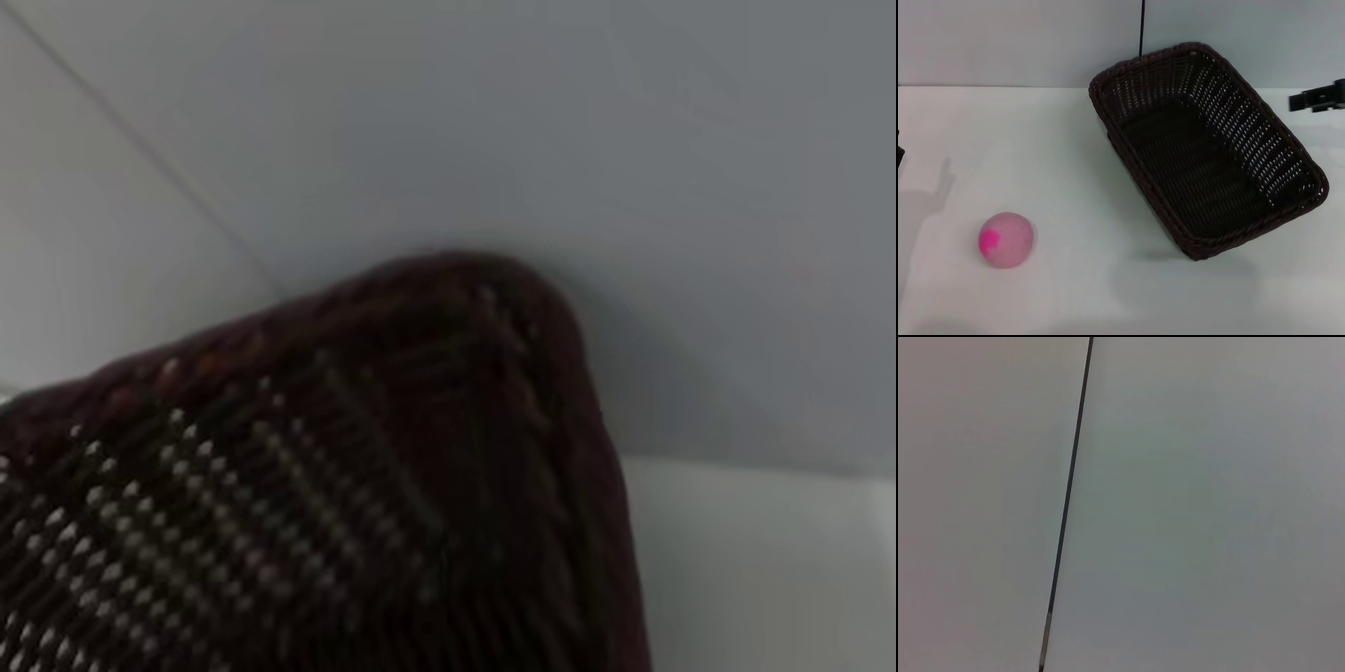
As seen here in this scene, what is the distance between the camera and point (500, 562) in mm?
390

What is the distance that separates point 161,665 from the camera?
42.0 centimetres

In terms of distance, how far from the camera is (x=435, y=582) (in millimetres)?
401

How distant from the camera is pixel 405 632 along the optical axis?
399mm

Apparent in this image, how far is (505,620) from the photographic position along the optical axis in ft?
1.262

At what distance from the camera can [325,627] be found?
0.411 metres
